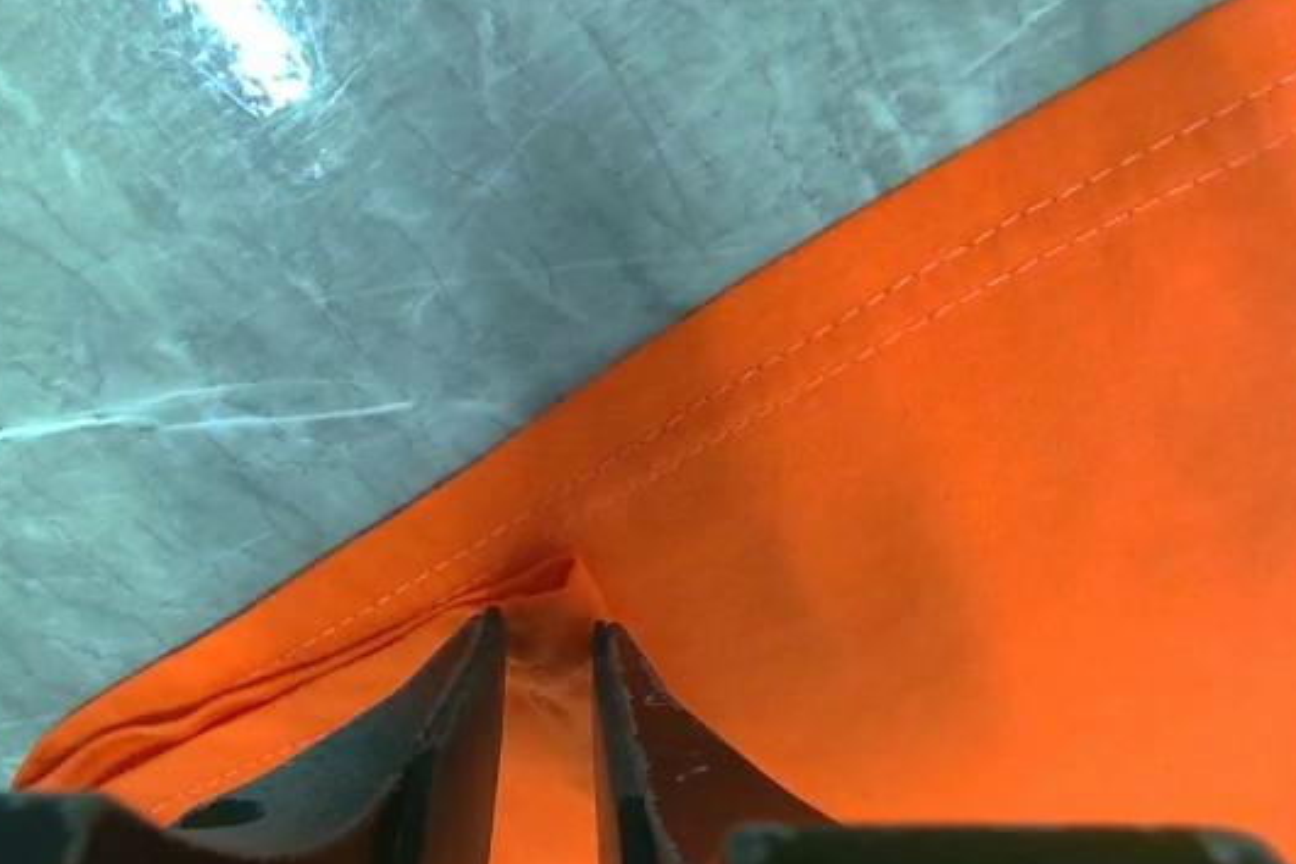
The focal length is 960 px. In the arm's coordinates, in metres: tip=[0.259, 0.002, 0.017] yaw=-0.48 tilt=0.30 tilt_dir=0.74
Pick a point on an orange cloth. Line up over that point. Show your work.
Orange cloth: pixel (975, 513)
Spot straight below the gripper: (544, 619)
Gap right in the picture: about 0.068 m
Gap up in the picture: about 0.016 m
Picture right, in the arm's axes = (cos(yaw), sin(yaw)) = (cos(-0.48), sin(-0.48)) = (0.887, -0.462)
Picture up, in the arm's axes = (-sin(yaw), cos(yaw)) = (0.462, 0.887)
Move = gap right * picture right + gap up * picture up = 0.068 * (0.887, -0.462) + 0.016 * (0.462, 0.887) = (0.068, -0.017) m
Target = tip + move = (0.259, 0.002) + (0.068, -0.017) = (0.327, -0.015) m
Distance to move = sqrt(0.068^2 + (-0.017)^2) = 0.070 m
Lined up already (within 0.02 m)? 0.070 >= 0.02, so no
